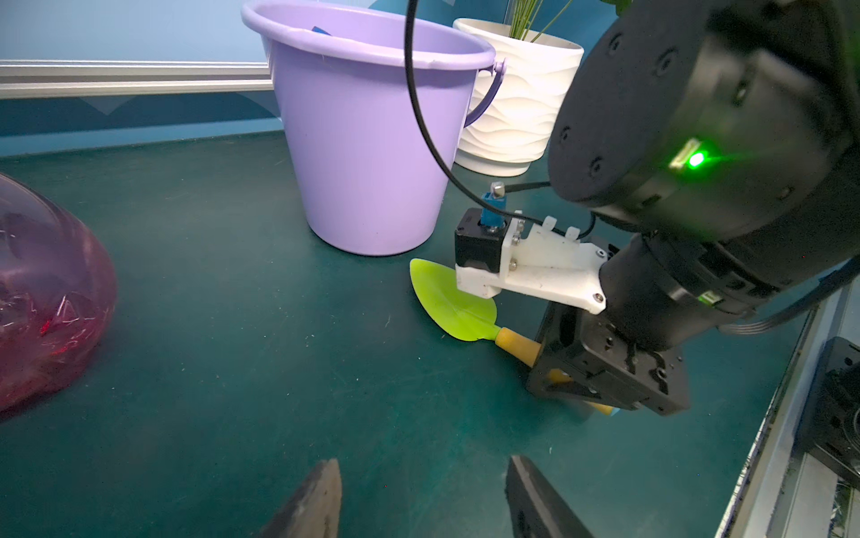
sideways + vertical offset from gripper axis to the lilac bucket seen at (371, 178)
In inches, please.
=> Left 1.8 in; up 1.9 in
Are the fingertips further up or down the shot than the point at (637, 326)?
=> Down
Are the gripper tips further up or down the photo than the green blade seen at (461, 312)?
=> Down
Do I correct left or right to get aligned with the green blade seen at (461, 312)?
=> Right
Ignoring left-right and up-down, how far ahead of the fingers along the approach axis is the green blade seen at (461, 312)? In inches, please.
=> 6.5 in
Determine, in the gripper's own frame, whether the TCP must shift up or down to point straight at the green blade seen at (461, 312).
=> Down
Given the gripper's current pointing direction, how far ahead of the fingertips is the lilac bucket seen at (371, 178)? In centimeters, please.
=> 20.7 cm
